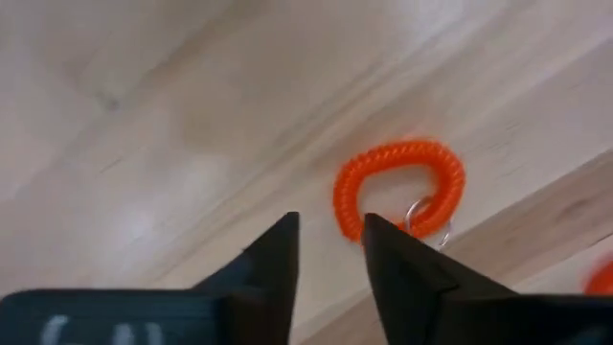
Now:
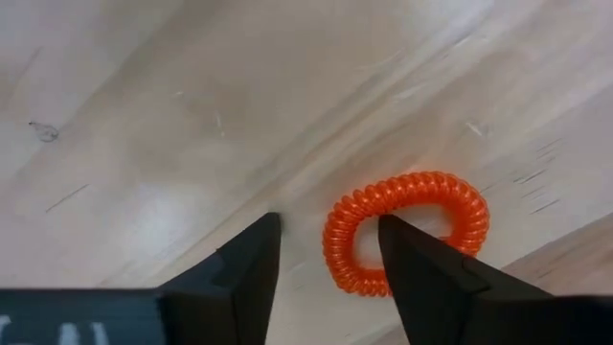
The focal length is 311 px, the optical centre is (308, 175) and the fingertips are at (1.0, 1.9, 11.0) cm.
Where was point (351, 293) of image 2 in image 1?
[354, 241]
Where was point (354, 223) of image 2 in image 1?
[358, 181]
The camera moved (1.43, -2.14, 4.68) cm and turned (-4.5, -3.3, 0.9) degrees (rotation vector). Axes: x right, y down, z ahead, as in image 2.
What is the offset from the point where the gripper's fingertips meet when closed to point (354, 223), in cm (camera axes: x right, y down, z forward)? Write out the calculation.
Same point in image 1: (358, 181)
Lens distortion: small
Corrected for the turn = (358, 181) rotated by (4.5, 3.3, -0.9) degrees = (377, 156)
Shift in y = 156 - 223 = -67 px
Pixels from centre = 156 - 175 = -19 px
Depth = (focal length * move down - pixels from centre * move ahead) / shift = (311 * (-2.14) - (-19) * 4.68) / (-67) = (-665.54 - (-88.92)) / (-67) = -576.62 / (-67) = 8.6 cm
Right of the camera = (x - centre x) * depth / focal length = (354 - 308) * 8.6 / 311 = 1.3 cm
Down from the camera = (y - centre y) * depth / focal length = (223 - 175) * 8.6 / 311 = 1.3 cm
From the fingertips = (right, down, depth) - fingertips = (1.3, 1.3, 8.6) - (1.0, 1.9, 11.0) = (0.3, -0.6, -2.4) cm
Between the fingers? maybe
